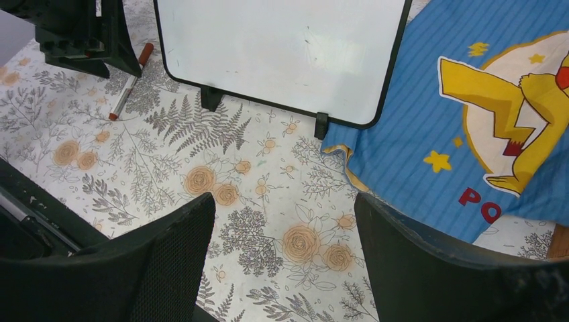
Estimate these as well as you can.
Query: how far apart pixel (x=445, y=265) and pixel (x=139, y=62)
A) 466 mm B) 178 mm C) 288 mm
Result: A
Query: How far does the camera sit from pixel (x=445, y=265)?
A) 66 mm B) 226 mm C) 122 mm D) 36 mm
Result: A
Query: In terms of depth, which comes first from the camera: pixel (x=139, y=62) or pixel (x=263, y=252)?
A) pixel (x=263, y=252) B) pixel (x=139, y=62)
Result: A
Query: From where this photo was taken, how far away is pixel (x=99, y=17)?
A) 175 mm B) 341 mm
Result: B
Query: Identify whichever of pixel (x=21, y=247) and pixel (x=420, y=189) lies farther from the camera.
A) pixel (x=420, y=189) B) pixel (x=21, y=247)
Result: B
